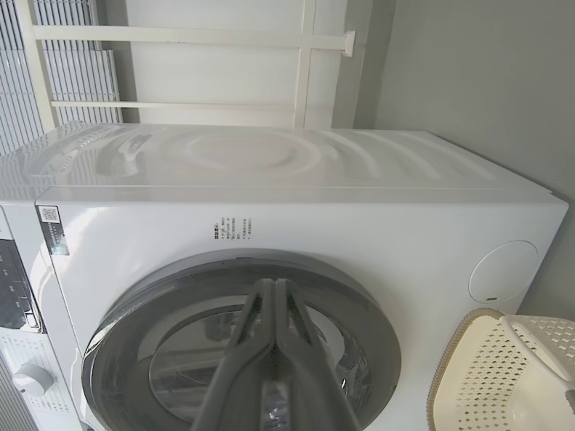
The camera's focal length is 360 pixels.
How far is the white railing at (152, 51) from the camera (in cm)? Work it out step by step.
True size ≈ 90.3 cm
Opposite edges: (25, 51), (352, 51)
Apparent size = 352 - 25 = 327 px
Distance from the camera = focal length * true size / apparent size = 360 * 90.3 / 327 = 99.4 cm
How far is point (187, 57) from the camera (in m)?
1.063
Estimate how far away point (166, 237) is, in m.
0.426
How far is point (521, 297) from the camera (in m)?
0.513
